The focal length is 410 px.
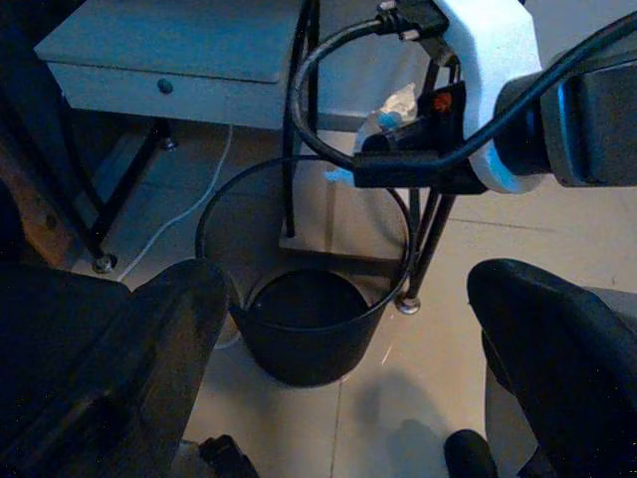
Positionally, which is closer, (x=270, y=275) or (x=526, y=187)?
(x=526, y=187)

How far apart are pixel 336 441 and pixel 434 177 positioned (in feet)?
1.934

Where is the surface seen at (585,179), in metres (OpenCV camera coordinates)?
(0.098, -0.023, 0.148)

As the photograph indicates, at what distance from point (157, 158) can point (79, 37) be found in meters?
0.394

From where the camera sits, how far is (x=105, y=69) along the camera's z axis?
0.512 metres

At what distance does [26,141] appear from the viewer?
1.817 feet

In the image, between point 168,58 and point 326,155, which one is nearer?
point 326,155

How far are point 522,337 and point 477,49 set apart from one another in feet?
0.417

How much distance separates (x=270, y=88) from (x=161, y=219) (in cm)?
44.6

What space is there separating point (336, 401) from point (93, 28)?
2.193 ft

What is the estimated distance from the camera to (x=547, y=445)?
0.074 meters

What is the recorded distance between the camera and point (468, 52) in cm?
16.4

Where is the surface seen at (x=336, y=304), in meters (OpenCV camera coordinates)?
(0.027, 0.119, 0.753)

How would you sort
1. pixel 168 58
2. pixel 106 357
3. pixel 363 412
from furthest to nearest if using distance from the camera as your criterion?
1. pixel 363 412
2. pixel 168 58
3. pixel 106 357

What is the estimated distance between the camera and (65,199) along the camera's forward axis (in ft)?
2.151

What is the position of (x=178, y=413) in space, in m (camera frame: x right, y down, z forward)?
(-0.027, 0.032, 0.074)

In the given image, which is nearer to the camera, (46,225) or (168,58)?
(168,58)

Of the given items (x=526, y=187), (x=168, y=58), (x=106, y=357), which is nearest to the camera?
(x=106, y=357)

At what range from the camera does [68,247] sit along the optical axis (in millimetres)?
752

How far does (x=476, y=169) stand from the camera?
0.179 metres

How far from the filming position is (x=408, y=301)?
2.513 ft

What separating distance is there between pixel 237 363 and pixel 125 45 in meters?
0.519

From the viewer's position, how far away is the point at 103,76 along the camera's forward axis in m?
0.520
